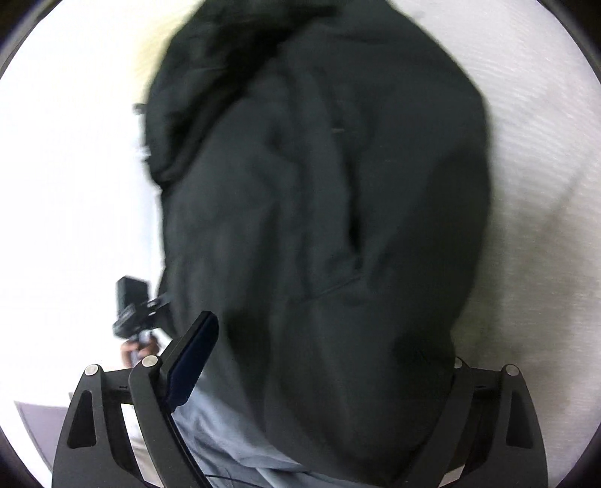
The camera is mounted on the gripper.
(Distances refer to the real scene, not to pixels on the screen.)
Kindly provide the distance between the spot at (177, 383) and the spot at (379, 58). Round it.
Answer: 19cm
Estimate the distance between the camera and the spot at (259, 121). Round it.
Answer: 17cm
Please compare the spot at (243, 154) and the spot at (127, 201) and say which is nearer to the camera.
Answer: the spot at (243, 154)
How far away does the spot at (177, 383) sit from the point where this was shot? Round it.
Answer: 7cm
